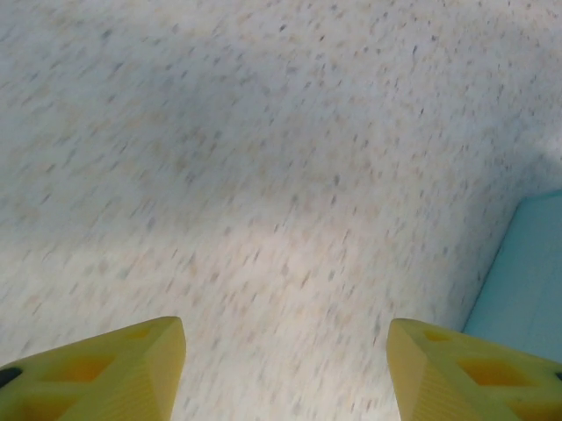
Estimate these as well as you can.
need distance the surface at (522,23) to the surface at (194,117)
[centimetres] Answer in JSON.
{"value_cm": 24.4}
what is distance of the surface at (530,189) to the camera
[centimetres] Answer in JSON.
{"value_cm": 22.5}
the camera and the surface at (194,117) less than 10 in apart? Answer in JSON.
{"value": true}
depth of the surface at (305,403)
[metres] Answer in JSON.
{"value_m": 0.171}
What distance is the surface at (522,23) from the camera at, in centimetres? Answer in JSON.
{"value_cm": 24.2}
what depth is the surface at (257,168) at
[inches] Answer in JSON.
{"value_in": 7.1}
